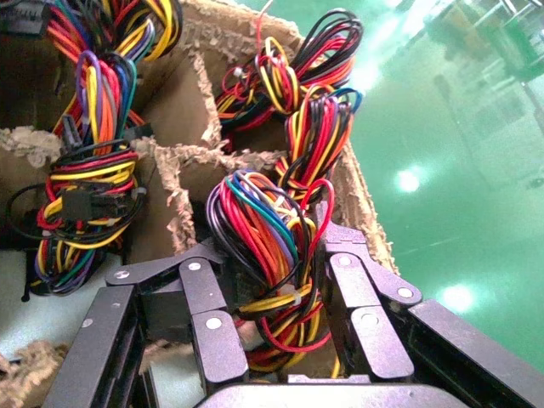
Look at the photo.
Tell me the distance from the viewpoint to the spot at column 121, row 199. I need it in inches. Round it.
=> Around 5 in.
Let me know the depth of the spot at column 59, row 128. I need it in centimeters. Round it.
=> Around 19 cm.
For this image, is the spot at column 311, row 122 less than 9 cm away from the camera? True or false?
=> False.
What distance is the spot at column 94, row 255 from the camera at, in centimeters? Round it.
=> Around 20 cm.
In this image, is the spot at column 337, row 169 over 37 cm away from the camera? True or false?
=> False.
